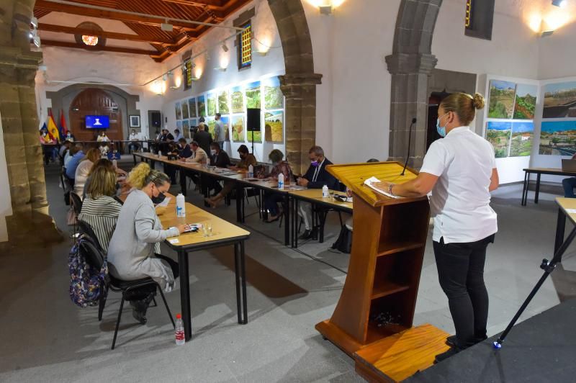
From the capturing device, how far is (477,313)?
7.41 ft

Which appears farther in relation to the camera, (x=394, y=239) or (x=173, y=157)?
(x=173, y=157)

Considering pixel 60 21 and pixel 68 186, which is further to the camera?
pixel 60 21

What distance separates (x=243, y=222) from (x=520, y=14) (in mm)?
8555

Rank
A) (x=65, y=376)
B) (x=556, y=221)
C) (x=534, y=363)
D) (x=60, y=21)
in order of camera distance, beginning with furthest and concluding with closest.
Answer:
1. (x=60, y=21)
2. (x=556, y=221)
3. (x=65, y=376)
4. (x=534, y=363)

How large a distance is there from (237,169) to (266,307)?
4.56 metres

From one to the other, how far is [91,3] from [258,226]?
541 inches

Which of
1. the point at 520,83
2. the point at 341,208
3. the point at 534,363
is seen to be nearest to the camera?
the point at 534,363

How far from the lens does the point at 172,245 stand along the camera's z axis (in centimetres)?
273

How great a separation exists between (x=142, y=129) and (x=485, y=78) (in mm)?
16084

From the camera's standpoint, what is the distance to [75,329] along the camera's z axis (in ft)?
10.2

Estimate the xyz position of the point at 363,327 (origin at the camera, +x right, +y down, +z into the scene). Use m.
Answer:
(0.50, 0.90, 2.51)

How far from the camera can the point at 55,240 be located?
5422 mm

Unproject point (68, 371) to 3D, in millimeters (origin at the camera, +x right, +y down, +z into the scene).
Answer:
(-1481, 1219, 2561)

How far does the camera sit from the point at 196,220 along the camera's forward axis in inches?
139

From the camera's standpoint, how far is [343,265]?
4.49 metres

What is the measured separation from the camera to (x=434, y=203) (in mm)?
2215

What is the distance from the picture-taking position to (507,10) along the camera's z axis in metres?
9.04

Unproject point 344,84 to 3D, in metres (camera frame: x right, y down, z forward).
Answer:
(1.12, -2.12, 7.52)

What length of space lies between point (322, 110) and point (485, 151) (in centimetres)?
589

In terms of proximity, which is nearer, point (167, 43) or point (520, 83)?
point (520, 83)

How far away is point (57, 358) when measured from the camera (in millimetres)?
2717

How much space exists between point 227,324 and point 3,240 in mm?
3750
